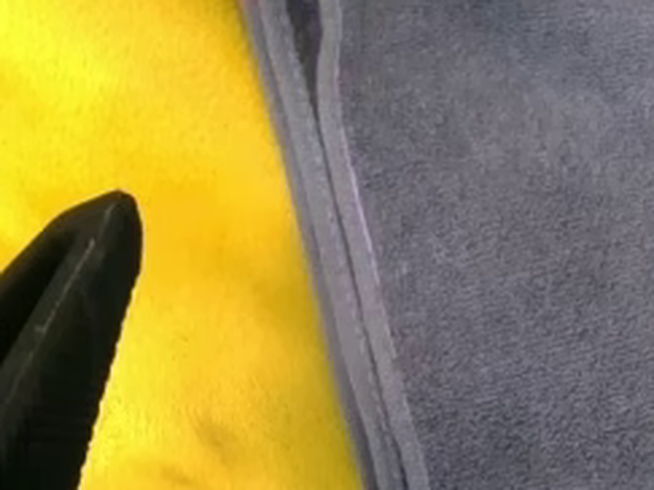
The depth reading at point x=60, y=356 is 9.6 cm.
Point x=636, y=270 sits 23.4 cm from the camera.
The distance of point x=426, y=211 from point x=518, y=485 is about 7.4 cm.
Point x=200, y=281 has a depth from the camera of 22.5 cm.
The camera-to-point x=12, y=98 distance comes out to 21.9 cm.
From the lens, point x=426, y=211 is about 21.9 cm away.
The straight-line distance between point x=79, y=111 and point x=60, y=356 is 13.7 cm.
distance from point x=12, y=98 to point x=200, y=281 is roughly 6.3 cm
